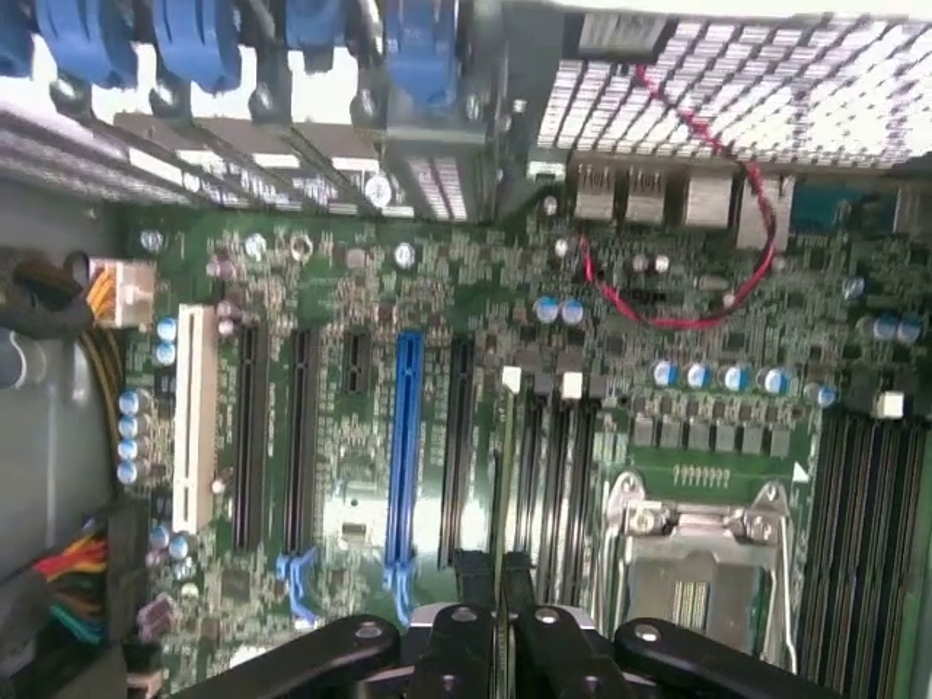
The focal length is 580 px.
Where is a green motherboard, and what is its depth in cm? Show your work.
Location: (452, 360)
Opposite edges: (147, 449), (836, 449)
Size in pixels = 836 - 147 = 689 px
Actual size: about 27.0 cm
Distance = focal length * actual size / size in pixels = 580 * 27.0 / 689 = 22.7 cm
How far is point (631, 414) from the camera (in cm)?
22.2
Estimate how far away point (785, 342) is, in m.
0.218
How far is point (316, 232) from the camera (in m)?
0.223
